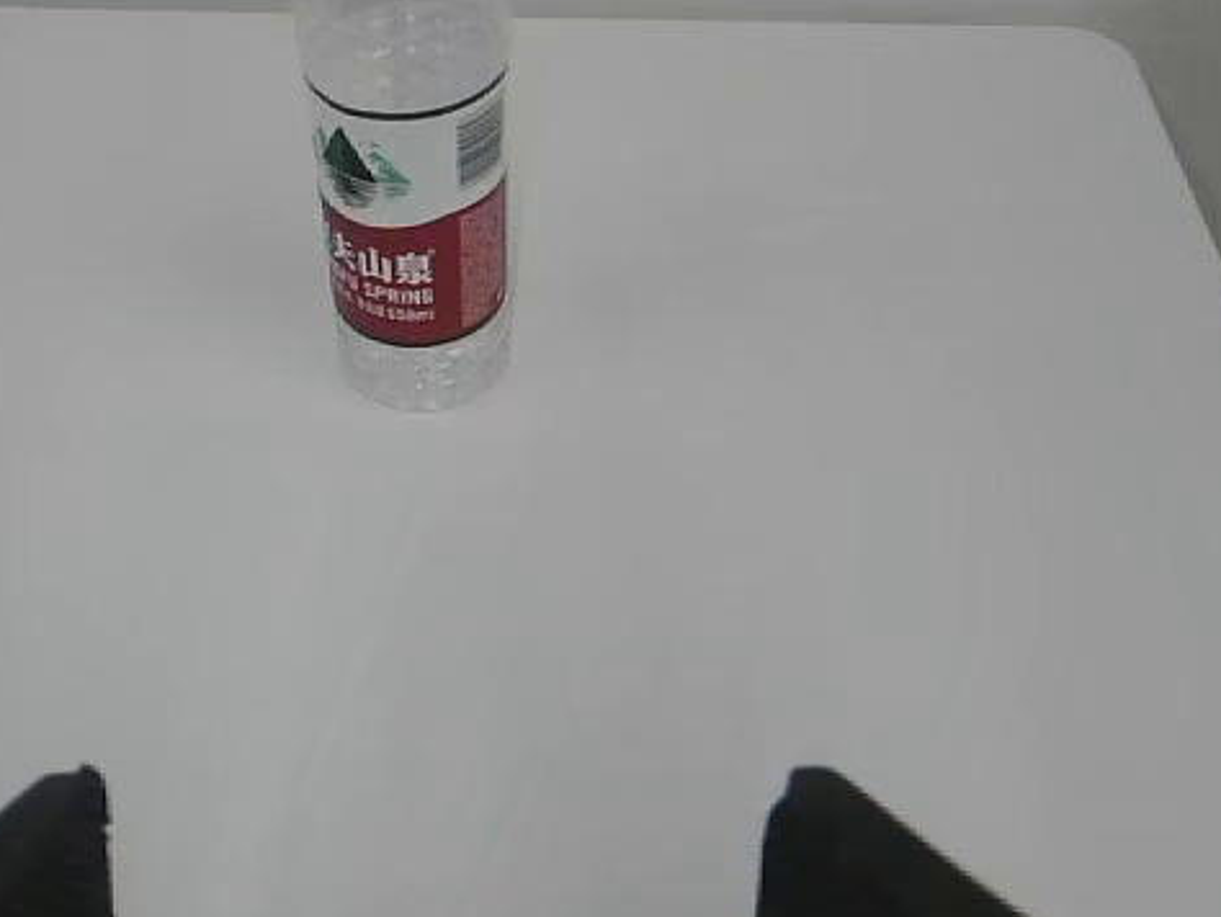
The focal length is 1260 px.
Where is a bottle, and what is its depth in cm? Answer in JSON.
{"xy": [403, 52], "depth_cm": 34.9}
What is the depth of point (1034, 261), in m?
0.497
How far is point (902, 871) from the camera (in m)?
0.094
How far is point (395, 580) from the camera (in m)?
0.413
